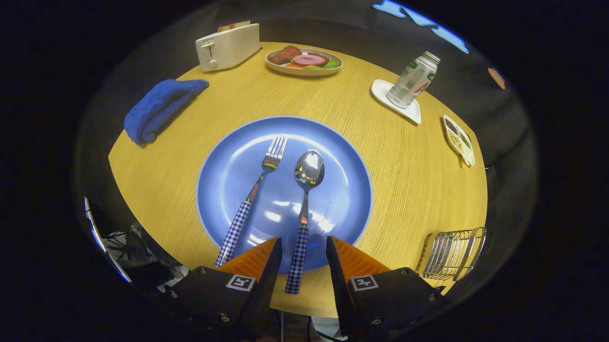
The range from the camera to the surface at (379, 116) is 27 cm.
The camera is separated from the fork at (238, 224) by 14 cm.
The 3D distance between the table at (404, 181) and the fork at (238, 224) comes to 25 cm.
